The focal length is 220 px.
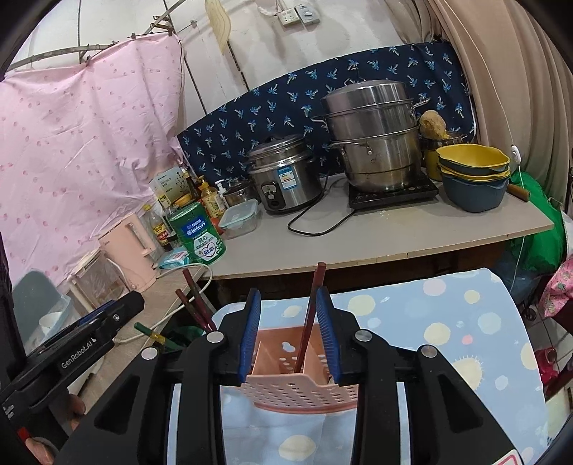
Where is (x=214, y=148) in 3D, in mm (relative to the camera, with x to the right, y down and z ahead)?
(-383, -478, 1046)

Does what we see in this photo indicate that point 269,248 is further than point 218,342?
Yes

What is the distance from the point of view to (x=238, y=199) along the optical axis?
3.247 ft

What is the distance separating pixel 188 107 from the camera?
1017mm

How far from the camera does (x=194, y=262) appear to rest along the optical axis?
68.7 cm

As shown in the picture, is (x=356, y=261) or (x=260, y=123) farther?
(x=260, y=123)

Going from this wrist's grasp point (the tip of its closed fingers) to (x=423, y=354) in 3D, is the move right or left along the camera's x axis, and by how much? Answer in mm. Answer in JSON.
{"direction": "right", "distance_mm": 48}

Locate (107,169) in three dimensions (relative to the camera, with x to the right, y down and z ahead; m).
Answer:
(-0.749, -0.294, 0.660)

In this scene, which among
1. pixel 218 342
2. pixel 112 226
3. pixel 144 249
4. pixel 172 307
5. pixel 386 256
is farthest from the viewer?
pixel 144 249

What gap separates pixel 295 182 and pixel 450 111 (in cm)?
69.8

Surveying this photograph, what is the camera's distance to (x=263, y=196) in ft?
2.607

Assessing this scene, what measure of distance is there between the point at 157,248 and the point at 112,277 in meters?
0.303

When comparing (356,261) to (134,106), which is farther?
(134,106)

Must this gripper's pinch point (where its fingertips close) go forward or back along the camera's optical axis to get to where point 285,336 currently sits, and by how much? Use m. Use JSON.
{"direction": "forward", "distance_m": 0.124}

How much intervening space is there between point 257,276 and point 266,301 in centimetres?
10.9

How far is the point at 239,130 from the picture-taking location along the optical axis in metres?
0.954

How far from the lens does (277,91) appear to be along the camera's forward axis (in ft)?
2.621

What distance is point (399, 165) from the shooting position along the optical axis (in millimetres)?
534

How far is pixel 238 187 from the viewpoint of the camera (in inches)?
39.04

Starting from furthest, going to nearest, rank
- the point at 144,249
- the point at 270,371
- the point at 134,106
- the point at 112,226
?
the point at 134,106, the point at 144,249, the point at 112,226, the point at 270,371

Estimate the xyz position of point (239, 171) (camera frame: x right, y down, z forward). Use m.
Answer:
(-0.256, -0.361, 1.111)

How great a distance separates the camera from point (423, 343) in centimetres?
27.8

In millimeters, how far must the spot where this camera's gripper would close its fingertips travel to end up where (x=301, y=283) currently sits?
577

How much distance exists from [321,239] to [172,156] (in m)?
0.959

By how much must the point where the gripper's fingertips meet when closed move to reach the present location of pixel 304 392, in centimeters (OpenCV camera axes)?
(1.8, 13.7, 8.0)

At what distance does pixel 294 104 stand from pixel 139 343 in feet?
3.304

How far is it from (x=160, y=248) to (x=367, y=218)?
902 millimetres
